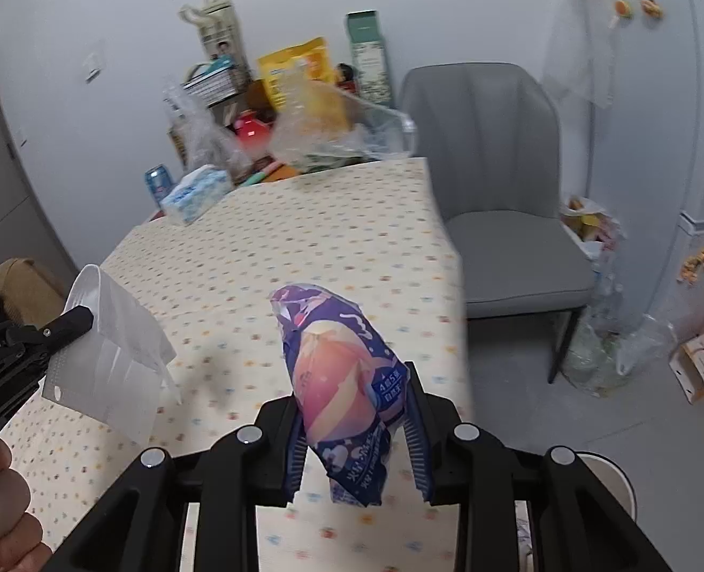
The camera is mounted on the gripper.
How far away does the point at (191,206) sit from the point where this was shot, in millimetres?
582 millimetres
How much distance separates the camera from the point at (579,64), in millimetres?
682 millimetres
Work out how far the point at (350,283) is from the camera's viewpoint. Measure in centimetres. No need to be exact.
34 centimetres
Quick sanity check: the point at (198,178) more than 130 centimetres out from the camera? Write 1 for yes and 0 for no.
0
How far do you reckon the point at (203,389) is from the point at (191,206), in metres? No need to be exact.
0.44 metres
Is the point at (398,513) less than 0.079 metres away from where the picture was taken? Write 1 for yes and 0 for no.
0
